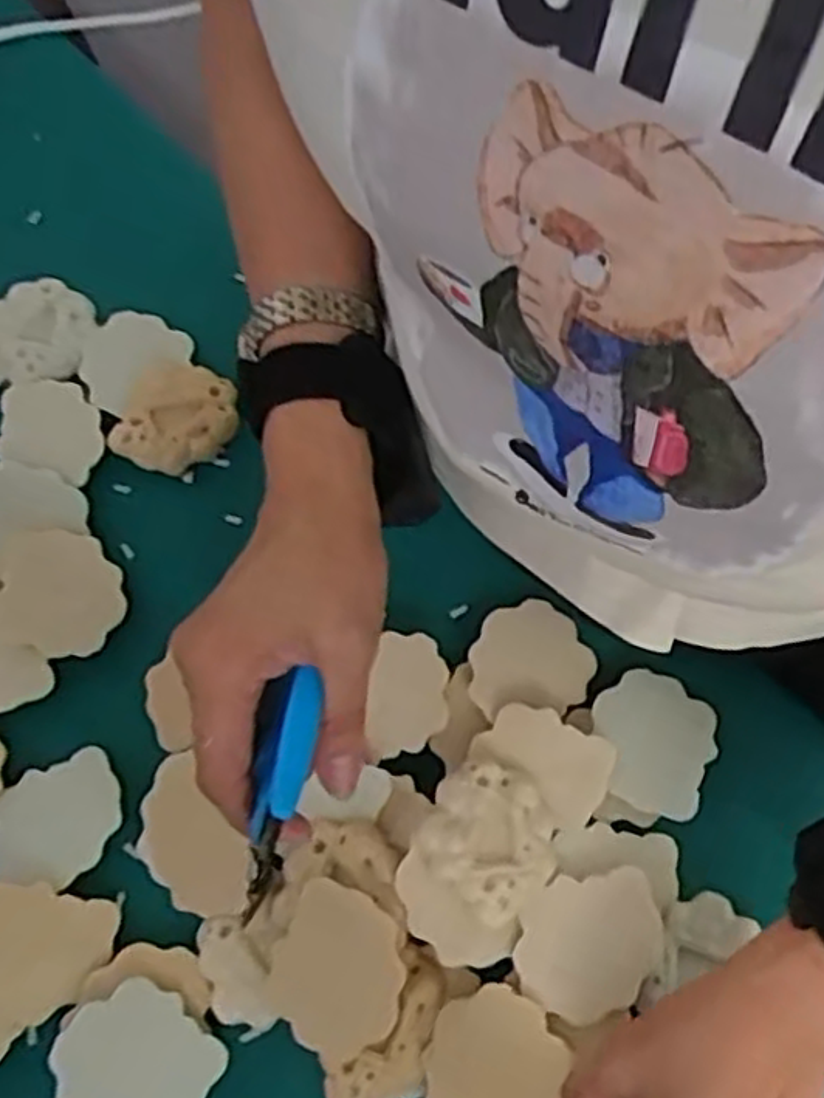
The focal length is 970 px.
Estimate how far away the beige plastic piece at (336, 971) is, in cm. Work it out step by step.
Opposite edges: (331, 879), (331, 1066)
Actual span ≈ 7.6 cm
Apparent span = 1066 - 879 = 187 px
Distance = focal length * actual span / apparent span = 970 * 7.6 / 187 = 39.4 cm
